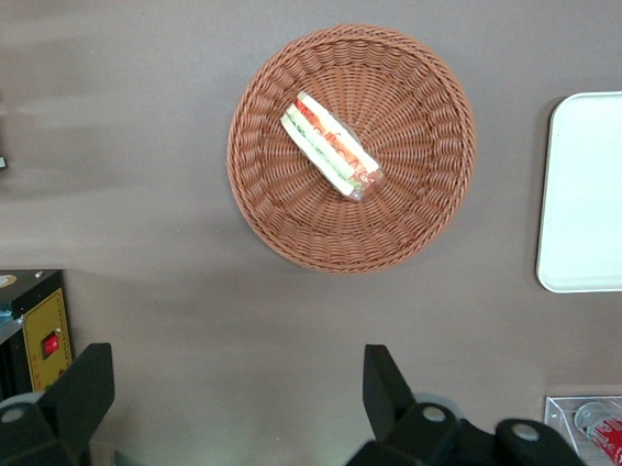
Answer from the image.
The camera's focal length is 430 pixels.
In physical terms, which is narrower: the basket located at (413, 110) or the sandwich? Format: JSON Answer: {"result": "sandwich"}
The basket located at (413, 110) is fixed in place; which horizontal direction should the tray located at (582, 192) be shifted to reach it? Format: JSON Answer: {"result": "left"}
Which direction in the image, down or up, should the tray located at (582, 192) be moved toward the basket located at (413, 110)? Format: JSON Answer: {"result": "up"}
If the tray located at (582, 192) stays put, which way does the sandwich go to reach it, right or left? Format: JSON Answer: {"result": "right"}
